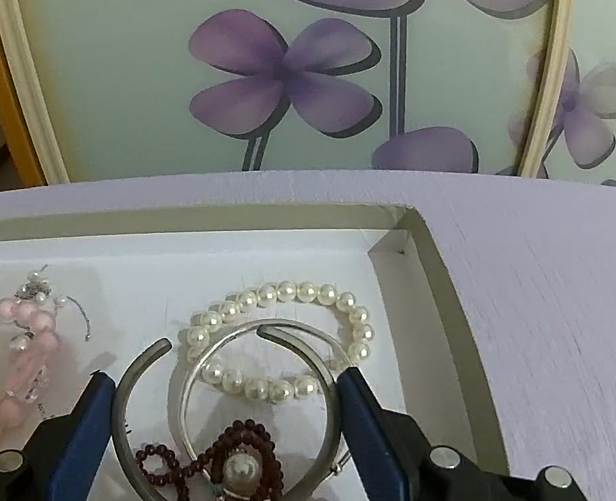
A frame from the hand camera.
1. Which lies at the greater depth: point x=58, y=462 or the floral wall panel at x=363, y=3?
the floral wall panel at x=363, y=3
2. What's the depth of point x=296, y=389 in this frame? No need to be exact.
15cm
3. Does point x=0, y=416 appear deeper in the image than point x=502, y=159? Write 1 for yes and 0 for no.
0
